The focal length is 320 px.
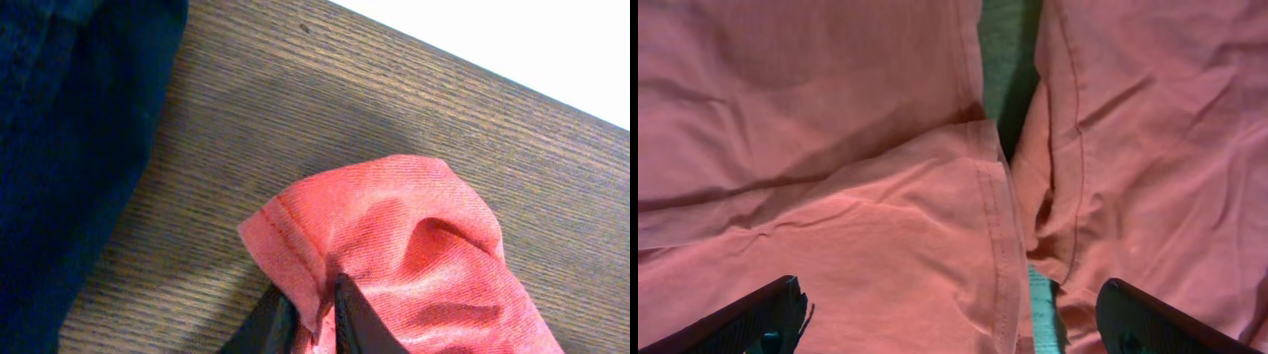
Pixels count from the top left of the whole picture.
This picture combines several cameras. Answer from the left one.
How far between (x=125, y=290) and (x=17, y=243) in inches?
1.44

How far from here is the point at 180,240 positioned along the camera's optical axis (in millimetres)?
107

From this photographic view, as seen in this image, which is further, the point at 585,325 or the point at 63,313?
the point at 585,325

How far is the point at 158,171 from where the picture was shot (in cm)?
10.8

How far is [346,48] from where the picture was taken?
128 millimetres

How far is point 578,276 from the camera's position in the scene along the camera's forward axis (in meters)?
0.144

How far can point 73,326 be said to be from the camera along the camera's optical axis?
98mm

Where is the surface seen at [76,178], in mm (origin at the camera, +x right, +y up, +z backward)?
(-61, 0, -81)

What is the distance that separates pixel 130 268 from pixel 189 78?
6.8 cm

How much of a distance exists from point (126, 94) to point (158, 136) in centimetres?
2.2

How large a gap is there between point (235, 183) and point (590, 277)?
0.164 meters

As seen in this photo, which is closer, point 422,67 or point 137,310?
point 137,310

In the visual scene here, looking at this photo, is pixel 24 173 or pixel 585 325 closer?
pixel 24 173

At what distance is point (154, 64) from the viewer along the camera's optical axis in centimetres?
9.3

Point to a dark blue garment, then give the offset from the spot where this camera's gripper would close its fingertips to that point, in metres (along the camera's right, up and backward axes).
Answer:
(68, 147), offset (-0.061, 0.041, 0.016)

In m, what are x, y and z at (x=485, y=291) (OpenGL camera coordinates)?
(0.060, -0.040, -0.112)

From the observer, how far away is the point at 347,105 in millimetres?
126

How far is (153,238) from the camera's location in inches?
4.16
